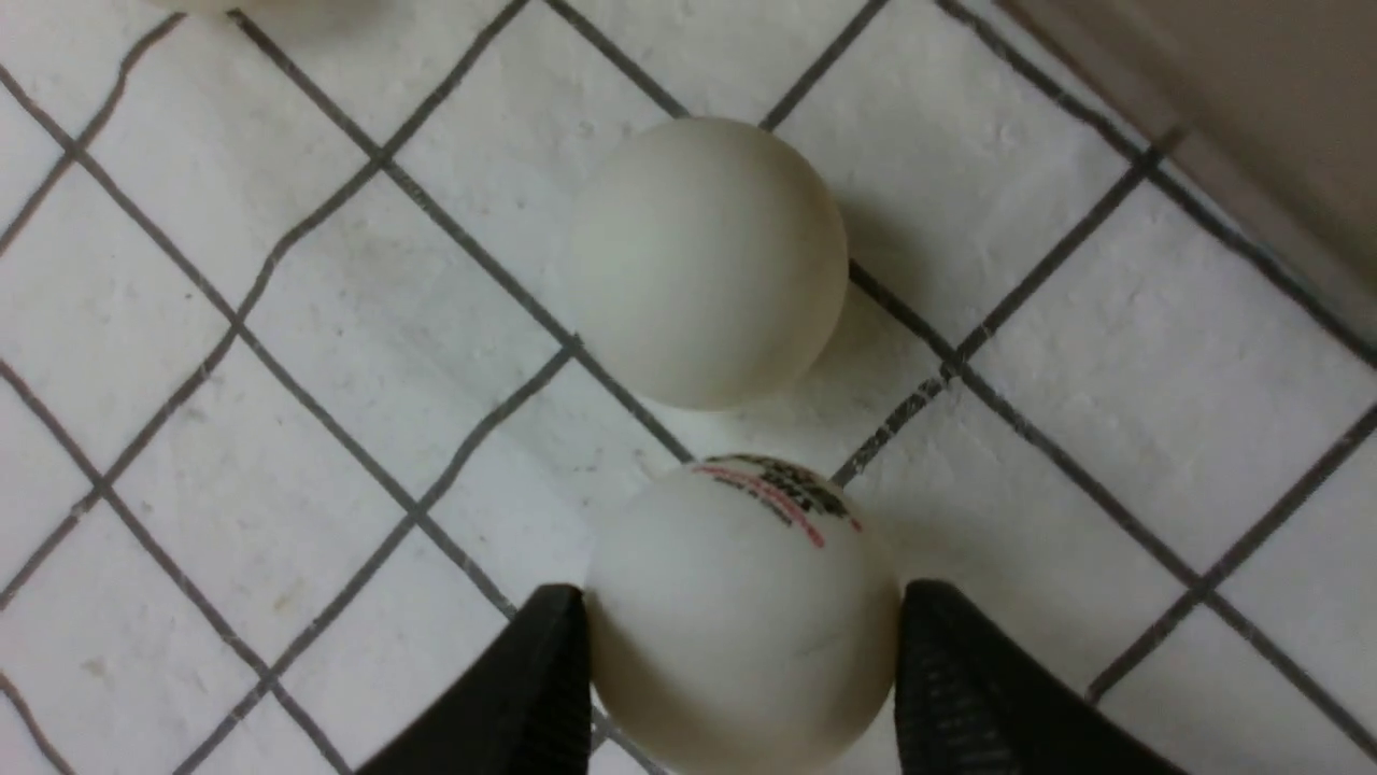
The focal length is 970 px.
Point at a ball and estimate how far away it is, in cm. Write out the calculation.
Pixel: (705, 281)
Edge pixels: (706, 118), (706, 408)
Apparent size = 408 - 118 = 290 px
Actual size ≈ 3.9 cm
Distance = focal length * actual size / apparent size = 970 * 3.9 / 290 = 13.0 cm
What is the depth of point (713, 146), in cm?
12.6
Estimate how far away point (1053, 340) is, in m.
0.147
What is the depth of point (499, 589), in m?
0.160
